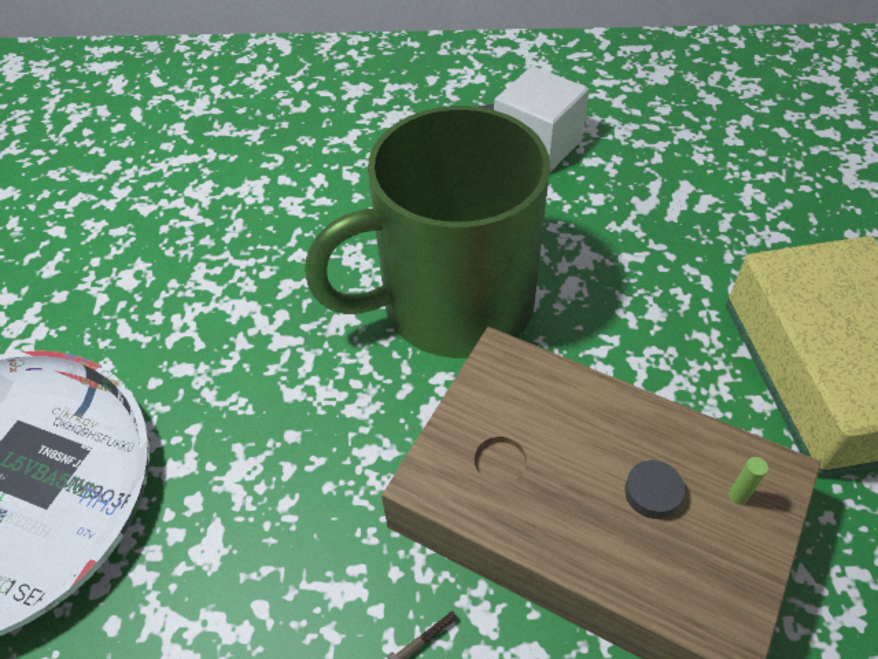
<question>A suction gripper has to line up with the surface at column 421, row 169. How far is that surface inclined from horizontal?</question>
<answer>90°.</answer>
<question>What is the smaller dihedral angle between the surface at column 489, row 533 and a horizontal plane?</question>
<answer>0°.</answer>
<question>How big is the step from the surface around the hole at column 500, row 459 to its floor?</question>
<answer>4 mm.</answer>
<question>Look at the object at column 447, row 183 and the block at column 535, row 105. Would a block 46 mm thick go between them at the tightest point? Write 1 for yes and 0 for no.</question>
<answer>1</answer>
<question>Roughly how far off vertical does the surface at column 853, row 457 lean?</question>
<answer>1°.</answer>
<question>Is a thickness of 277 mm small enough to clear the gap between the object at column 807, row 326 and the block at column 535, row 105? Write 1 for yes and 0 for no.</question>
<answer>0</answer>
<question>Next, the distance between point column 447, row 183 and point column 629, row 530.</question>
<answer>192 mm.</answer>
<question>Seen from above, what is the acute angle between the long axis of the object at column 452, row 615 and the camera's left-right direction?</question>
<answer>37°.</answer>
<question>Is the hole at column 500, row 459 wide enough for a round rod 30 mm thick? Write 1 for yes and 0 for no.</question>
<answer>0</answer>
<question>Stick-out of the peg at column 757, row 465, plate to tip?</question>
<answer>25 mm.</answer>
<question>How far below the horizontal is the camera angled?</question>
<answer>52°.</answer>
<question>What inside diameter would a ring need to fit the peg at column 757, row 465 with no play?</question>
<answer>7 mm.</answer>
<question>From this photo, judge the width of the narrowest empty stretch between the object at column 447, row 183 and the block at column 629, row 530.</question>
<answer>6 mm.</answer>
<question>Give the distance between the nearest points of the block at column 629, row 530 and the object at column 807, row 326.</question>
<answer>14 mm.</answer>
